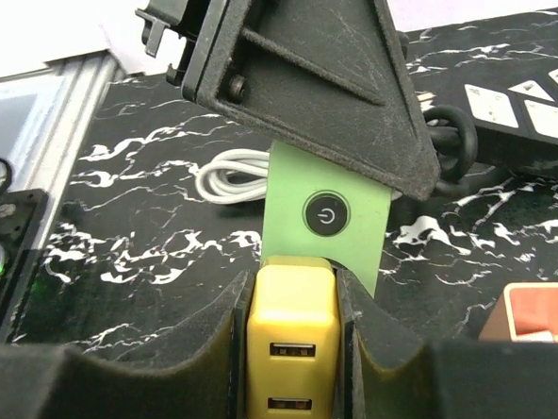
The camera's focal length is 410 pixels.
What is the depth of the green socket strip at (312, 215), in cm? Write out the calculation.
Physical span ≈ 4.4 cm
Edges: (266, 200), (384, 238)
Span in the image = √((384 − 266)² + (238 − 200)²) = 124 px
Depth = focal length × physical span / span in the image = 410 × 4.4 / 124 = 14.5 cm
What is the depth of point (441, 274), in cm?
31.0
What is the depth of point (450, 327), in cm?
29.0
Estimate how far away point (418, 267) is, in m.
0.317
